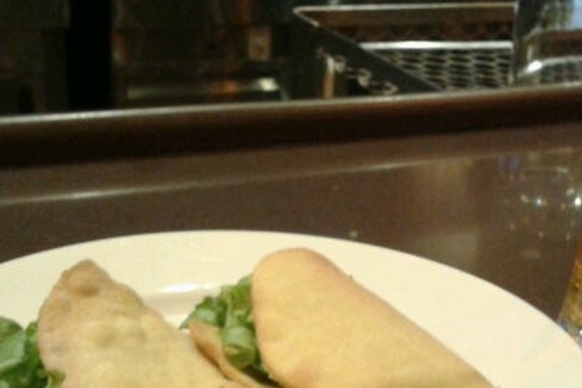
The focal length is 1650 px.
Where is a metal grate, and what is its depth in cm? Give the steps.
Pixel: (405, 49)
Edge pixels: (299, 52), (511, 43)
Apparent size = √((511 - 299)² + (52 - 43)²) = 212 px
True size ≈ 15.6 cm
Depth = focal length × true size / apparent size = 1650 × 15.6 / 212 = 121.4 cm
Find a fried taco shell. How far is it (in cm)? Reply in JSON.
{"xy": [368, 364], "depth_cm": 46.6}
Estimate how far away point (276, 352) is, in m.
0.473
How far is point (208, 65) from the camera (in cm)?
164.4
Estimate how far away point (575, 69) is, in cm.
98.0
